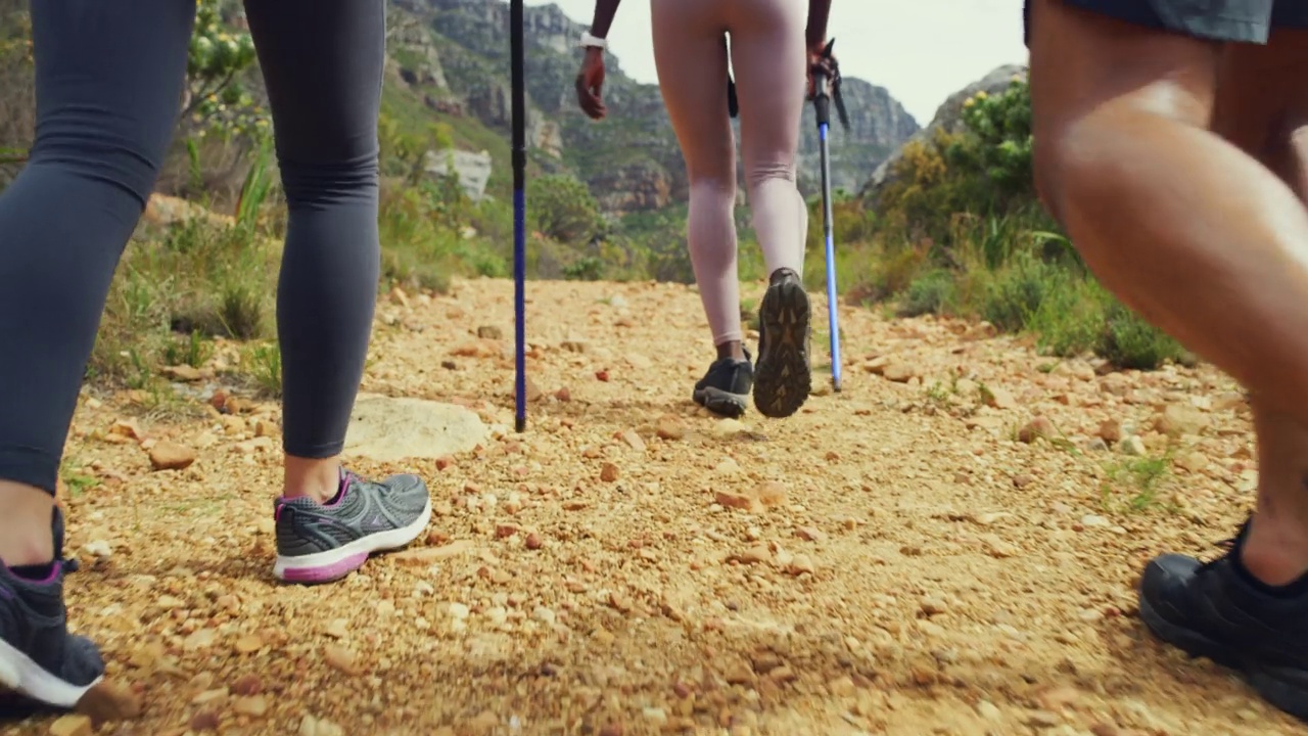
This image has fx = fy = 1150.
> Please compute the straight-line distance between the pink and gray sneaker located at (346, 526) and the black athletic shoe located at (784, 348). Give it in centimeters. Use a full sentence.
The direct distance between the pink and gray sneaker located at (346, 526) and the black athletic shoe located at (784, 348) works out to 80.2 cm.
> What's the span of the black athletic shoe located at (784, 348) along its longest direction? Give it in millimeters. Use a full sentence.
Measured along its longest side, the black athletic shoe located at (784, 348) is about 252 mm.
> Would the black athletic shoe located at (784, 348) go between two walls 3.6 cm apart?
no
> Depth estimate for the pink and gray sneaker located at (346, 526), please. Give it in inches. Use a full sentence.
The z-distance from the camera to the pink and gray sneaker located at (346, 526) is 58.4 in.
